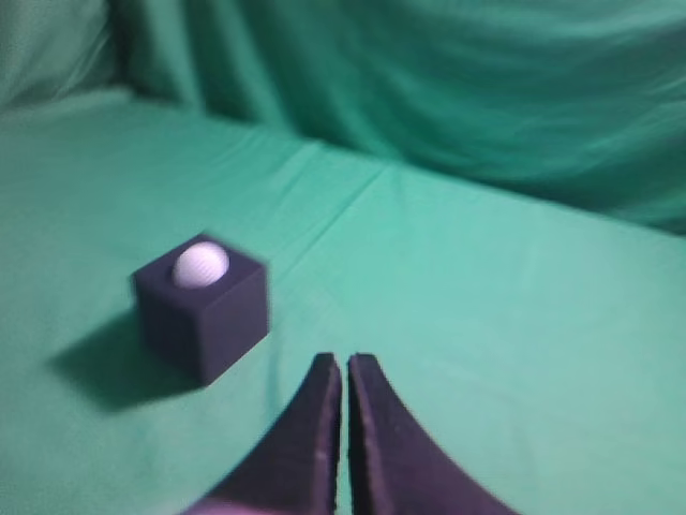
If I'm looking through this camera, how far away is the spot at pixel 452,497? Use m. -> around 0.07 m
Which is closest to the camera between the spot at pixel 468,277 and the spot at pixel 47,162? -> the spot at pixel 468,277
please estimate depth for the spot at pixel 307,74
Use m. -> around 0.83 m
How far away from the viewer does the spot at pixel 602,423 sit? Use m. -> around 0.42 m
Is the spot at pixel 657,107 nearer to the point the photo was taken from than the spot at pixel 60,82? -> yes
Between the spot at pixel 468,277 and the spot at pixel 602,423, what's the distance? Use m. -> around 0.20 m
